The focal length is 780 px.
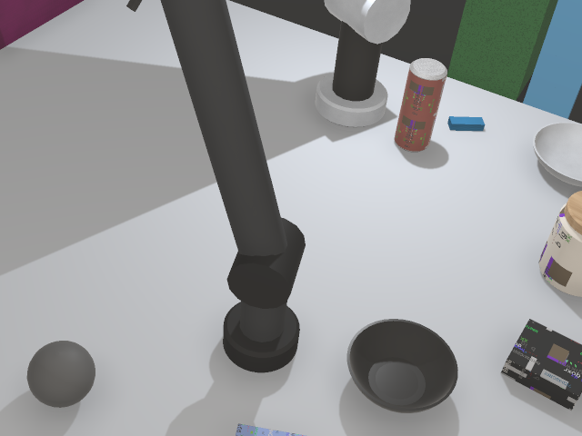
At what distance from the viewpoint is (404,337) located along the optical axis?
875 millimetres

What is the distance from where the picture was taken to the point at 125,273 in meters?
0.938

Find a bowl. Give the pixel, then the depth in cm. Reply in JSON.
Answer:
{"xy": [402, 365], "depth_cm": 86.7}

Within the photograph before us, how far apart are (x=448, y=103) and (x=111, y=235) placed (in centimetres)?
59.3

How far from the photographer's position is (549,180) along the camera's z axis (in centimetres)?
113.5

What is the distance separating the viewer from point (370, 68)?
114.7 cm

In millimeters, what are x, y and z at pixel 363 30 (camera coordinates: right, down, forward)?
(99, -258, 1067)

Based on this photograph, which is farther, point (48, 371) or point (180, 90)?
point (180, 90)

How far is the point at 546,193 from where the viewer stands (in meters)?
1.111

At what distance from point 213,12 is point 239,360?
39.6 centimetres

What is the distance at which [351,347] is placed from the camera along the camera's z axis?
2.751ft

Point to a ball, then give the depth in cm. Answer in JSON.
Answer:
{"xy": [61, 373], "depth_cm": 75.8}

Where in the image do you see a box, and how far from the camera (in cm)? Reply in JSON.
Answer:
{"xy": [546, 364], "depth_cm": 85.4}

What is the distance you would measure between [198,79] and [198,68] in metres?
0.010

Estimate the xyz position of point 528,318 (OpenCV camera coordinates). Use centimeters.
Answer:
(28.7, 12.1, 93.8)

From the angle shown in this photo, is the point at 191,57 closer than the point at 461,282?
Yes

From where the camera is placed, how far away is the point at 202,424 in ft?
2.617

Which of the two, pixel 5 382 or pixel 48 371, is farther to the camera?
pixel 5 382

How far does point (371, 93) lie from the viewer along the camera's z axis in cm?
118.8

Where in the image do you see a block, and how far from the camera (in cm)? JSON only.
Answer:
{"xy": [466, 123], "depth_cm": 119.9}

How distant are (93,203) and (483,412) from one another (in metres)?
0.551
